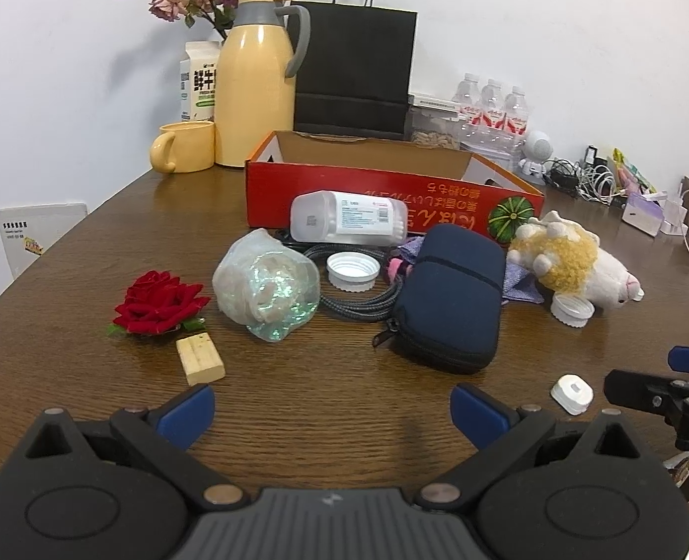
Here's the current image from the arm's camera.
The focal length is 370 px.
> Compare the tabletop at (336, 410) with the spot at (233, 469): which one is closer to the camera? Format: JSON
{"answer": "spot at (233, 469)"}
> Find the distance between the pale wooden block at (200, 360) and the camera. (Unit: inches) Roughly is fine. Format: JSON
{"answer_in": 7}
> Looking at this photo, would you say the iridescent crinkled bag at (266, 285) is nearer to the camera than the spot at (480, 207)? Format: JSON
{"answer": true}
